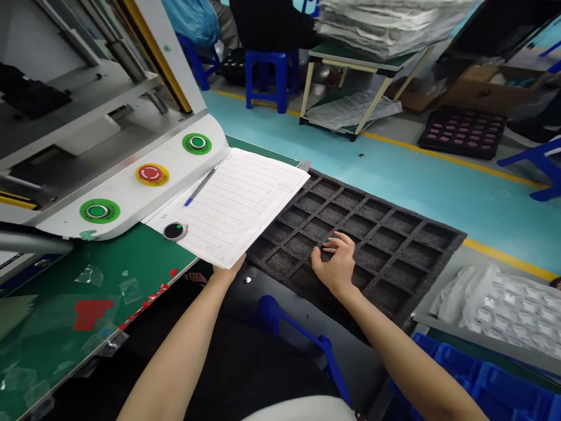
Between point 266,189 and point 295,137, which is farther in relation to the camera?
point 295,137

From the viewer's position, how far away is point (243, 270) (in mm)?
943

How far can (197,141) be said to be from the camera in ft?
1.149

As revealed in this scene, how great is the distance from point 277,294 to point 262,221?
76.6 centimetres

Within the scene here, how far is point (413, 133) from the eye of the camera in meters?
1.312

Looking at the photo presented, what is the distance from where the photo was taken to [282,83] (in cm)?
126.8

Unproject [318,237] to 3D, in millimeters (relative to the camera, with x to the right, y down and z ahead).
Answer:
(86, 86, 466)

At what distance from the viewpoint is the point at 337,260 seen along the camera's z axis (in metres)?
0.354

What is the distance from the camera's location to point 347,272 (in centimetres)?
36.3

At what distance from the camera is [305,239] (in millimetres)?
478

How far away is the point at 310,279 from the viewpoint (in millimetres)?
422

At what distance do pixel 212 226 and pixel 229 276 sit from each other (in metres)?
0.140

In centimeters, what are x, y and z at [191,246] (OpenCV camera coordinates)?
(-16.5, 8.9, 32.2)

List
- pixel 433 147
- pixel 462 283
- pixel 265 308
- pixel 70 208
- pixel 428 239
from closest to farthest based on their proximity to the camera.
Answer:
pixel 70 208 < pixel 428 239 < pixel 265 308 < pixel 462 283 < pixel 433 147

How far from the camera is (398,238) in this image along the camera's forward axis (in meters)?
0.489

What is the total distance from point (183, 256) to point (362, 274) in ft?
1.245

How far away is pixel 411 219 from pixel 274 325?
23.68 inches

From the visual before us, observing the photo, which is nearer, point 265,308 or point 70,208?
point 70,208

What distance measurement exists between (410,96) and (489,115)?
0.419 m

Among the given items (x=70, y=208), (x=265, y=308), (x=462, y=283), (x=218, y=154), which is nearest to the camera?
(x=70, y=208)

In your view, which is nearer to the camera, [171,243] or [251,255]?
[171,243]

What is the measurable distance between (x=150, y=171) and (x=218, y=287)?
307 millimetres

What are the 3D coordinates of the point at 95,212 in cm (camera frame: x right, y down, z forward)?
(-32.2, 0.4, 27.8)
